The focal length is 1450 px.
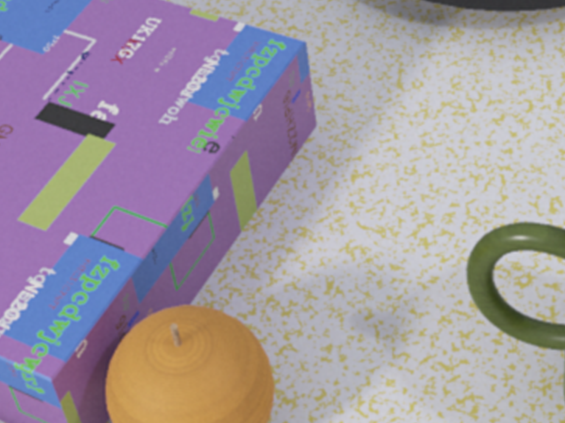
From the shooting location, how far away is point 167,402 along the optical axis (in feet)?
1.632

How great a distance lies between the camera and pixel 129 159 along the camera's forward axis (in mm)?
572

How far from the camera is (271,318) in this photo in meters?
0.579

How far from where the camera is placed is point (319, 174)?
62.7 cm

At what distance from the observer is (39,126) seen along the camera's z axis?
58.9 cm

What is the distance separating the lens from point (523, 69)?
0.656 meters

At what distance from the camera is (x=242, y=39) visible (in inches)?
24.05
